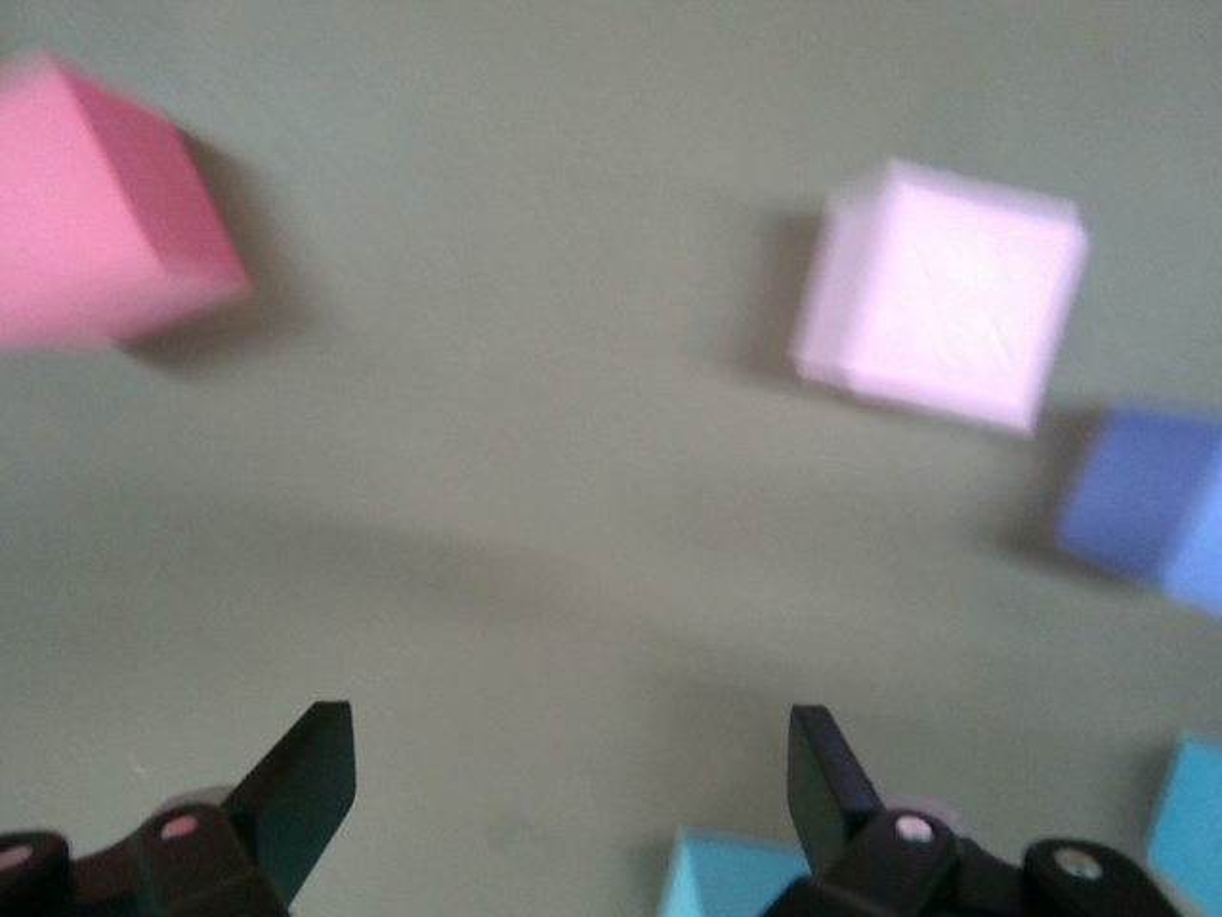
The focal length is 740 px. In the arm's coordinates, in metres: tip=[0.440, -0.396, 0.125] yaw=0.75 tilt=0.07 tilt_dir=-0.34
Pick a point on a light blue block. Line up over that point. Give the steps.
Light blue block: at (1186, 839)
Spot straight below the gripper: (579, 573)
Gap right in the picture ≈ 0.255 m
Gap up in the picture ≈ -0.124 m
Picture right, in the arm's axes = (cos(yaw), sin(yaw)) = (cos(0.75), sin(0.75)) = (0.732, 0.682)
Picture up, in the arm's axes = (-sin(yaw), cos(yaw)) = (-0.682, 0.732)
Move = gap right × picture right + gap up × picture up = 0.255 × (0.732, 0.682) + (-0.124) × (-0.682, 0.732) = (0.271, 0.083) m
Target = tip + move = (0.440, -0.396) + (0.271, 0.083) = (0.711, -0.313) m
Length of the move = √(0.271² + 0.083²) = 0.283 m
Already lined up (within 0.02 m)? 0.283 ≥ 0.02, so no
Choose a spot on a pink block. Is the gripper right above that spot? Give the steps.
Pink block: at (117, 249)
Spot straight below the gripper: (579, 573)
Gap right in the picture ≈ -0.129 m
Gap up in the picture ≈ 0.120 m
Picture right, in the arm's axes = (cos(yaw), sin(yaw)) = (cos(0.75), sin(0.75)) = (0.732, 0.682)
Picture up, in the arm's axes = (-sin(yaw), cos(yaw)) = (-0.682, 0.732)
Move = gap right × picture right + gap up × picture up = -0.129 × (0.732, 0.682) + 0.120 × (-0.682, 0.732) = (-0.176, 0.000) m
Target = tip + move = (0.440, -0.396) + (-0.176, 0.000) = (0.264, -0.396) m
Length of the move = √((-0.176)² + 0.000²) = 0.176 m
Lined up (within 0.02 m)? 0.176 ≥ 0.02, so no
